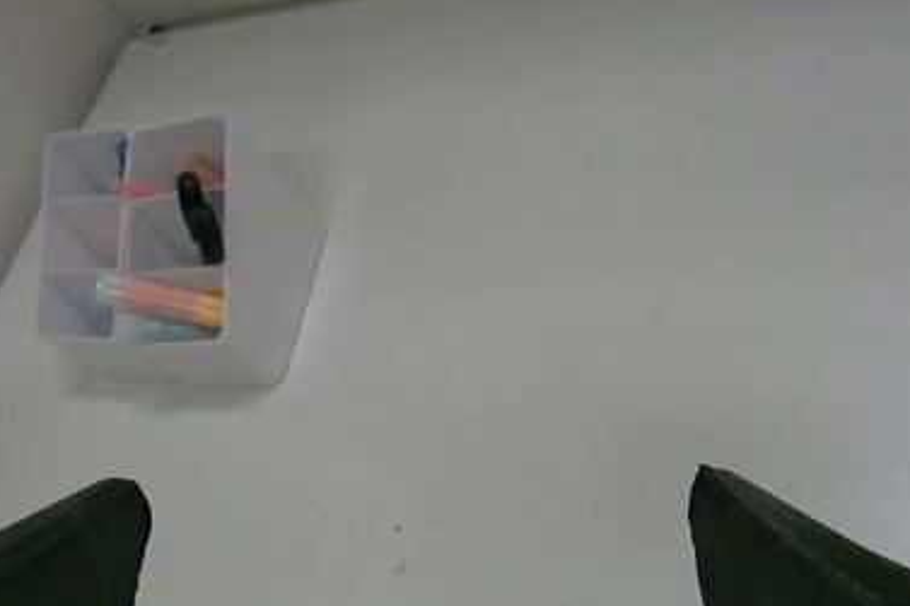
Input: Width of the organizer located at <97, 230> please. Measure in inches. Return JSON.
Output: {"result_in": 9}
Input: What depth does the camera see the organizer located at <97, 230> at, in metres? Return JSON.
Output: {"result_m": 0.75}
